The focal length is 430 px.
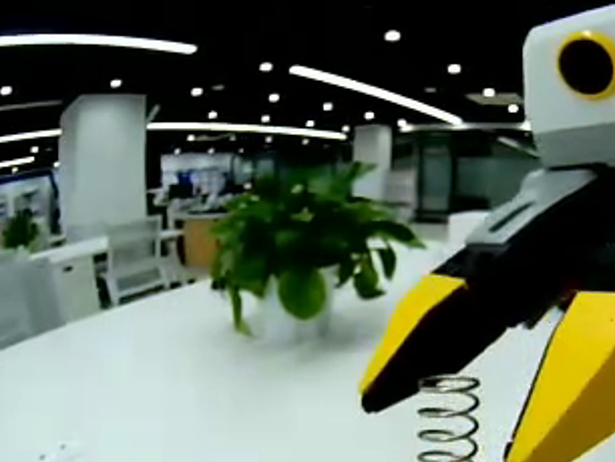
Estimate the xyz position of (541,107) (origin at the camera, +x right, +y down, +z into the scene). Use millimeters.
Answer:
(89, -55, 150)

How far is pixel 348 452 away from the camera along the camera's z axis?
15.42 inches

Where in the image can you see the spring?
(449, 454)

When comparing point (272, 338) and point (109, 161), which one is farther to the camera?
point (109, 161)

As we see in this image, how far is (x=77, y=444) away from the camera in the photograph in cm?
43.5

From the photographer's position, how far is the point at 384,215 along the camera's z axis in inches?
26.46

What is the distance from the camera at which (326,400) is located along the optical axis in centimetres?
50.7

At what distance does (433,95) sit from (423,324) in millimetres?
6110

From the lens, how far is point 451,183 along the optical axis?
211.69 inches

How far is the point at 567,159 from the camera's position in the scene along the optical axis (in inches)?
5.93

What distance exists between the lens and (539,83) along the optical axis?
0.146 m

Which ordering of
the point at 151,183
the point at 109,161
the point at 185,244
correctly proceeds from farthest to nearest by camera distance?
1. the point at 151,183
2. the point at 109,161
3. the point at 185,244

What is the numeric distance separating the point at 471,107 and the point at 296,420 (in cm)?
595.5

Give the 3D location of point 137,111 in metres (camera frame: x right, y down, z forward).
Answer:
(-2.433, -1.729, 5.490)

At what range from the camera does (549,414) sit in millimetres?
68

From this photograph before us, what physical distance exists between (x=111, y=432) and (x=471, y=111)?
6053mm

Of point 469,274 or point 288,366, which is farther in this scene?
point 288,366

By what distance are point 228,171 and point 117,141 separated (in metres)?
1.807
